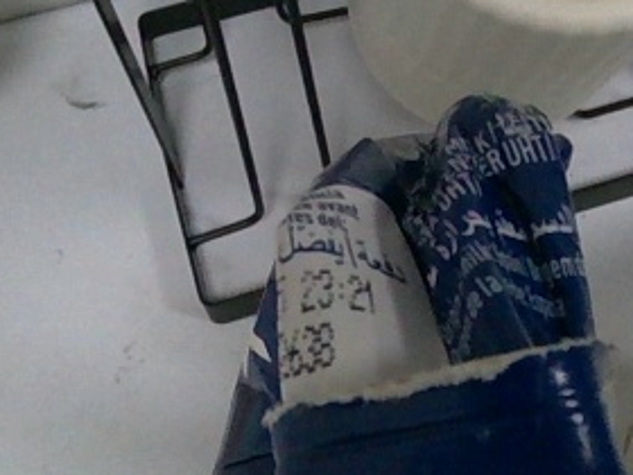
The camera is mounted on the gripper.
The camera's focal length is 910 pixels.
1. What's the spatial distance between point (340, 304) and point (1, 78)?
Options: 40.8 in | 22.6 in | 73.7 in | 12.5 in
12.5 in
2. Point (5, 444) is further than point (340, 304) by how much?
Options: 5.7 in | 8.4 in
8.4 in
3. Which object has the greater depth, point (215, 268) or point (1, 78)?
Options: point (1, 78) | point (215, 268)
point (1, 78)
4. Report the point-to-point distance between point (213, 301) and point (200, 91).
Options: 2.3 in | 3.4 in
3.4 in
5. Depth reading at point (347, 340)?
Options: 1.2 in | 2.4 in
2.4 in
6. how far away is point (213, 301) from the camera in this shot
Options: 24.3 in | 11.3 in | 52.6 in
11.3 in
